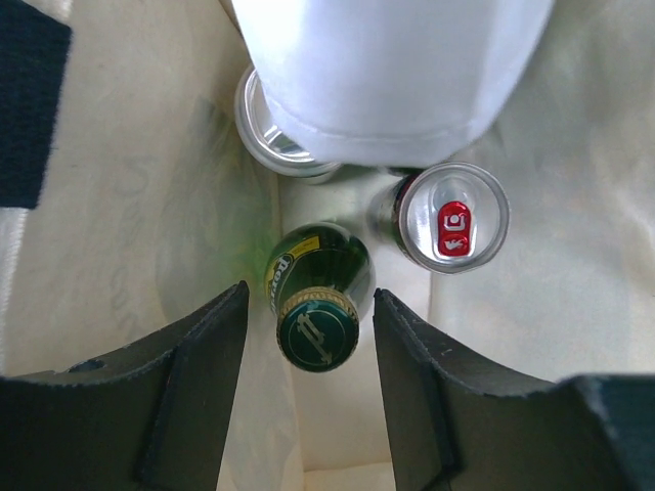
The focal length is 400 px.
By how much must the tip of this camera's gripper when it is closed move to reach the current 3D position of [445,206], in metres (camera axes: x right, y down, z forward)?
(0.060, -0.037, 0.031)

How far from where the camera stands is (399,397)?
96 mm

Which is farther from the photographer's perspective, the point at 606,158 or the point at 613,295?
the point at 613,295

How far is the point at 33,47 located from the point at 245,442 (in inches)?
7.47

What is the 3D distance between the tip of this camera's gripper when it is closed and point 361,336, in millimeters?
182

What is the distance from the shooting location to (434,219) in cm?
18.2

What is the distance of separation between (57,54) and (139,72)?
0.109 ft

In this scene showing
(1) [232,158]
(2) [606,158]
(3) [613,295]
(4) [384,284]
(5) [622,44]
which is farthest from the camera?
(4) [384,284]

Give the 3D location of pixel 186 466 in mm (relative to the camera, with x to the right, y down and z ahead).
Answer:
(-31, 49, 88)

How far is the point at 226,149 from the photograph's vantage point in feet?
0.715

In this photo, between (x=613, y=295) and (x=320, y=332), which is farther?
(x=613, y=295)

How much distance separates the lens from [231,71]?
18.5 cm

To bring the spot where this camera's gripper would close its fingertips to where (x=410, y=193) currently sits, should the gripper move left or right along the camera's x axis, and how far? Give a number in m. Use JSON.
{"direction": "right", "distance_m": 0.044}

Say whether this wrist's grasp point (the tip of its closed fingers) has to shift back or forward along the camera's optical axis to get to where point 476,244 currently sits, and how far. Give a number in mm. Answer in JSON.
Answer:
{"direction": "forward", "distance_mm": 34}

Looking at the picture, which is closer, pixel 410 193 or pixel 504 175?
pixel 410 193

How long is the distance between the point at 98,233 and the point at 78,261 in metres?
0.010

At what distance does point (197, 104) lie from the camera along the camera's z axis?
15.6cm

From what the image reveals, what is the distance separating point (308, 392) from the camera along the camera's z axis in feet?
1.057

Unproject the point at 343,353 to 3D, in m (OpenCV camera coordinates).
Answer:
(0.006, 0.034, 0.131)

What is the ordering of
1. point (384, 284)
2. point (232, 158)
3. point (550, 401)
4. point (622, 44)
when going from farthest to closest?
point (384, 284)
point (232, 158)
point (622, 44)
point (550, 401)

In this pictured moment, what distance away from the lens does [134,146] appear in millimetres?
119

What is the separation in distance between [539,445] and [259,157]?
0.489 feet

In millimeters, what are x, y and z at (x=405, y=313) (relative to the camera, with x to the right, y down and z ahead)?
(23, 19, 114)

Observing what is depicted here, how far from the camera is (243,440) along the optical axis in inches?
7.91

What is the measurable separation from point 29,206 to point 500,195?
0.569 feet

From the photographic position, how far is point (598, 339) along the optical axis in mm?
189
